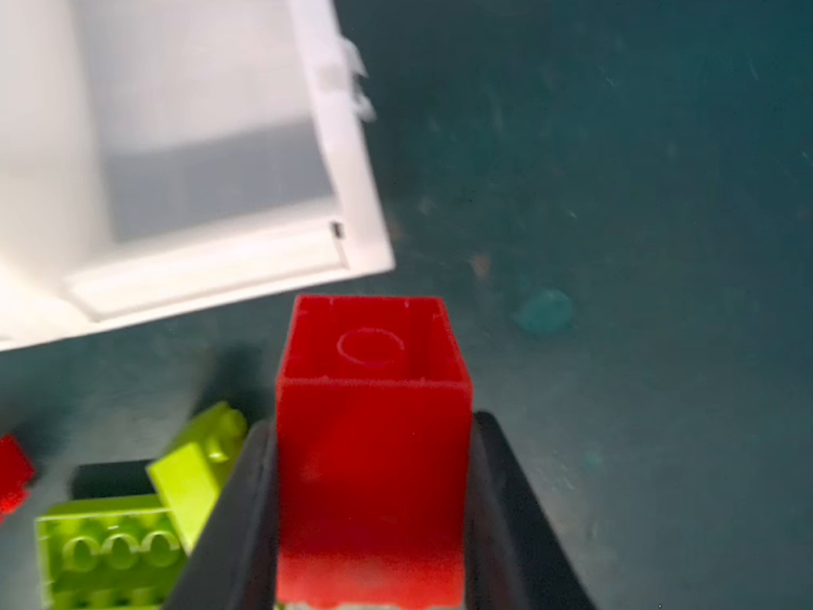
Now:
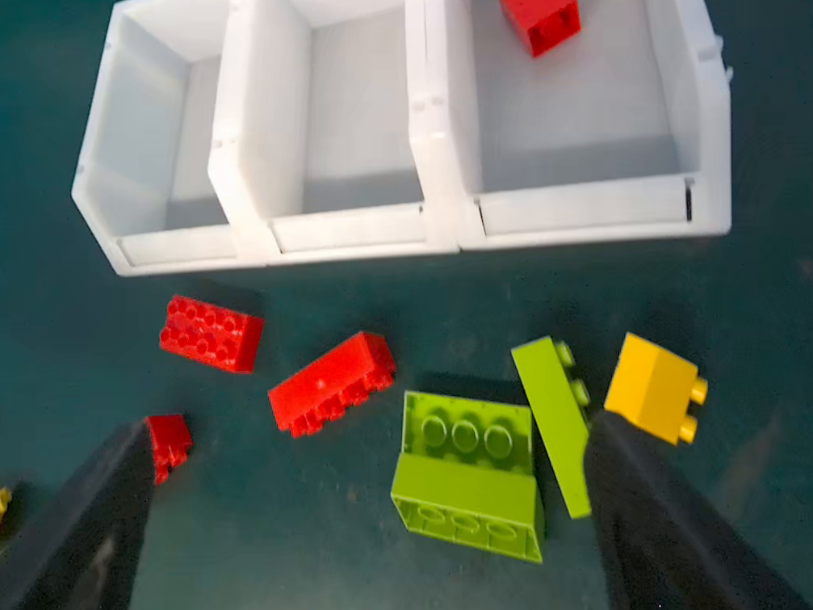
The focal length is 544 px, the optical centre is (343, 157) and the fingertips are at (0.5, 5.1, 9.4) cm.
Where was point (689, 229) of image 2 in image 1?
[347, 274]
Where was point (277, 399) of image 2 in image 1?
out of view
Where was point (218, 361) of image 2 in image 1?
out of view
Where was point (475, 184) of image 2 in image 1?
[77, 240]
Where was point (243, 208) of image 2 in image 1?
out of view
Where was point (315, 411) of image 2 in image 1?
out of view
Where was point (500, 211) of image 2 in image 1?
[104, 291]
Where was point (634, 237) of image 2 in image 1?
[287, 289]
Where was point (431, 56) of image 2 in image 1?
out of view
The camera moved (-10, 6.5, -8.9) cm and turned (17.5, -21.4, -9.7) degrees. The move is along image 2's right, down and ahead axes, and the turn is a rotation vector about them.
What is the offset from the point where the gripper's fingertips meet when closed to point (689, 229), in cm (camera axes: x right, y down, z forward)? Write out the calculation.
Same point in image 1: (347, 274)
Lens distortion: small
With the camera's turn undone = (347, 274) rotated by (-17.5, 21.4, 9.7) degrees = (535, 503)
Parallax in y = 503 − 229 = 274 px
Pixels from centre = 503 − 157 = 346 px
Depth = (focal length × move down − pixels from centre × move ahead) ÷ parallax = (544 × 6.5 − 346 × (-8.9)) ÷ 274 = (3536 − (-3079.4)) ÷ 274 = 6615.4 ÷ 274 = 24.1 cm
Right of the camera ≈ 15.3 cm
Down from the camera ≈ 3.0 cm
Offset = (right, down, depth) − fingertips = (15.3, 3.0, 24.1) − (0.5, 5.1, 9.4) = (14.8, -2.1, 14.7) cm
Would the fingertips close on that exact spot? no
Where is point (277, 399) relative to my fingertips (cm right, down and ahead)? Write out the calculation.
Same point in image 1: out of view, so can't triangulate
Depth by eye ≈ 30.0 cm
Right of the camera ≈ -3.6 cm
Down from the camera ≈ 12.5 cm
Offset = (right, down, depth) − fingertips = (-3.6, 12.5, 30.0) − (0.5, 5.1, 9.4) = (-4.1, 7.4, 20.6) cm
Would the fingertips close on that exact spot? no
